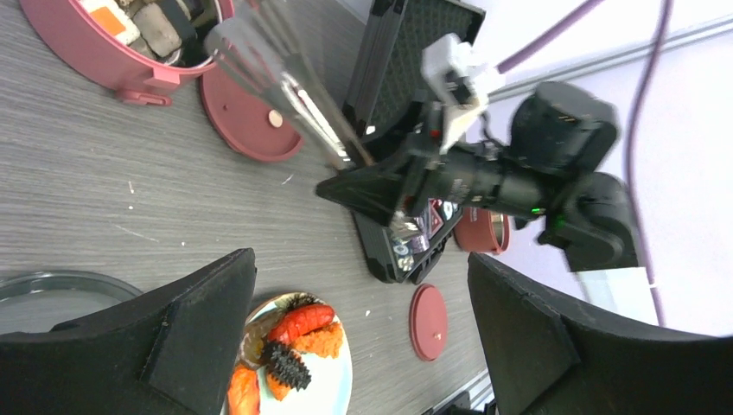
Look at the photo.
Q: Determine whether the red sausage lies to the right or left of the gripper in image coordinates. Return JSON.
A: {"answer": "left"}
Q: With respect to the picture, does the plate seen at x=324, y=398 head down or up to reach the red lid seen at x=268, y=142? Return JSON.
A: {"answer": "up"}
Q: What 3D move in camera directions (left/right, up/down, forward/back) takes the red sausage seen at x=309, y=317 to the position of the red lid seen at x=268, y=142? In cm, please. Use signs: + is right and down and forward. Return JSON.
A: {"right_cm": -5.3, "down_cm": -20.2, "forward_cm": 3.0}
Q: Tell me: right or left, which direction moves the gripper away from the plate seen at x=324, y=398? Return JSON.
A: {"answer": "right"}
